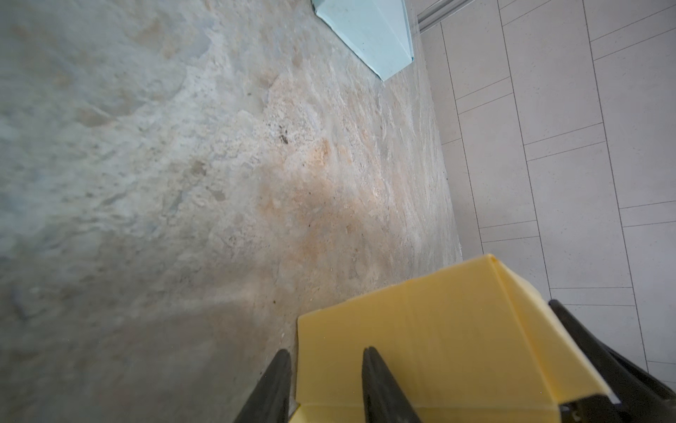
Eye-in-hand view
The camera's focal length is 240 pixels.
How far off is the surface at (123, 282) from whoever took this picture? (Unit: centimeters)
about 7.9 cm

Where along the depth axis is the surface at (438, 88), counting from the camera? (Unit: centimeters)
about 67.3 cm

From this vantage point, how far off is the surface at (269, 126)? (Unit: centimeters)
about 14.1 cm

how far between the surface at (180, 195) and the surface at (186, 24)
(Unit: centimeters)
about 7.7 cm

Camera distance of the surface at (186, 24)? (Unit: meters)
about 0.110 m

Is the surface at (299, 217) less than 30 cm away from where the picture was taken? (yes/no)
yes

